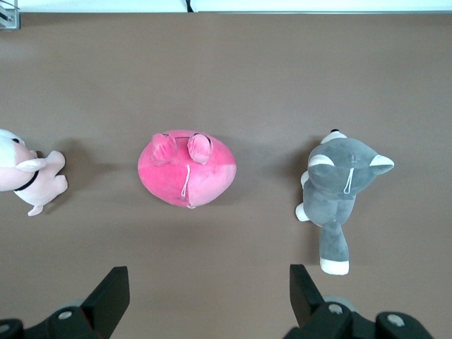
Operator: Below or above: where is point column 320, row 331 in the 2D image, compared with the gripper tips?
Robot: below
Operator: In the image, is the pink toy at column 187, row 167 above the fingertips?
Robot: yes
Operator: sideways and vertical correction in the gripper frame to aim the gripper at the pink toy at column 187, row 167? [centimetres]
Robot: left: 5.5, up: 2.9
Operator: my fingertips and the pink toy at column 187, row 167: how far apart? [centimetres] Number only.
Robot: 31.5
